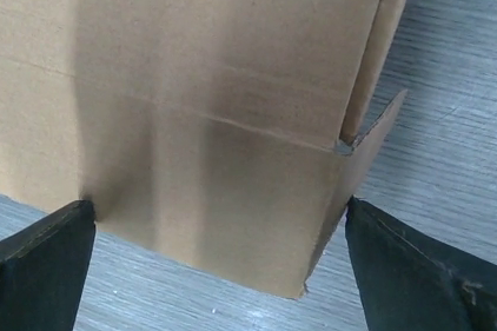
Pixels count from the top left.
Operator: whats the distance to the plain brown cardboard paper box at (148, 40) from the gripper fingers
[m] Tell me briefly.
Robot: My estimate: 0.060 m.
